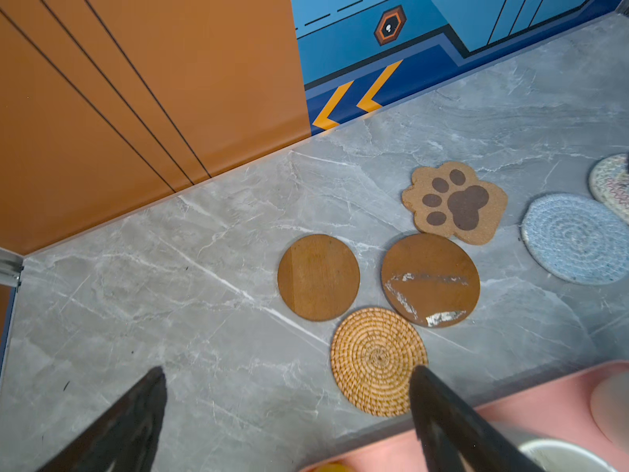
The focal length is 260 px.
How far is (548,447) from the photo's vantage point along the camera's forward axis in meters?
0.199

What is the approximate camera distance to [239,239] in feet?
1.309

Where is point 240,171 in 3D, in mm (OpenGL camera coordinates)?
(-132, 105, -450)

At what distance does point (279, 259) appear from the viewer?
0.380 metres

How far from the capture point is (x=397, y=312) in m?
0.330

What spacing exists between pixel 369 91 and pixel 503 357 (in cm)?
39.9

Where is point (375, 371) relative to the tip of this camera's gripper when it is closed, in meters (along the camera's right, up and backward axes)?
(0.077, -0.094, -0.215)

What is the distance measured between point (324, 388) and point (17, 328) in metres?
0.490

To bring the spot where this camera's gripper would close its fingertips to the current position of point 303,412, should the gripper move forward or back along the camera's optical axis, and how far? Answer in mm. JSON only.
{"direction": "forward", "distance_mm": 209}

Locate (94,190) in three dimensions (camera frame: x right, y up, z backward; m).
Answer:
(-0.369, 0.072, -0.406)

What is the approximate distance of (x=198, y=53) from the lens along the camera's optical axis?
0.312m

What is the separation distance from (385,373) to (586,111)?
45.2cm

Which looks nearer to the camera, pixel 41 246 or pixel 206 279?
pixel 206 279

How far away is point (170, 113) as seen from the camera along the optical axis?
1.170ft

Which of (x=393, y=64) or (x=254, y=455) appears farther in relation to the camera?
(x=393, y=64)

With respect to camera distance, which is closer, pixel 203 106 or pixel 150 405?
pixel 150 405

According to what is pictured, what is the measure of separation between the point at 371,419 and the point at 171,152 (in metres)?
0.443

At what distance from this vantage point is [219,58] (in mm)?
326

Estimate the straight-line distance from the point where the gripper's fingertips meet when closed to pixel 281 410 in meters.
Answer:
0.254

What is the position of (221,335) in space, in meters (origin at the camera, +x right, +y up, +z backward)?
(-0.125, -0.124, -0.344)

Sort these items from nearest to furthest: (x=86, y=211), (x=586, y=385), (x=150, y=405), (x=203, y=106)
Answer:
(x=150, y=405)
(x=586, y=385)
(x=203, y=106)
(x=86, y=211)

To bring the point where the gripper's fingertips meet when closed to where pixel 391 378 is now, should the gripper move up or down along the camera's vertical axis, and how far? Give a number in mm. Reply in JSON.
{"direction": "down", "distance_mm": 98}

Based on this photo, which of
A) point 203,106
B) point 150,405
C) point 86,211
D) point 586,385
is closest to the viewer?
point 150,405

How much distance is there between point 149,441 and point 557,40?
707mm

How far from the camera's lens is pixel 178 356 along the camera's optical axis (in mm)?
339

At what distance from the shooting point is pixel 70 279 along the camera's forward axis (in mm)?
402

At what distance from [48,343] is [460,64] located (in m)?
0.797
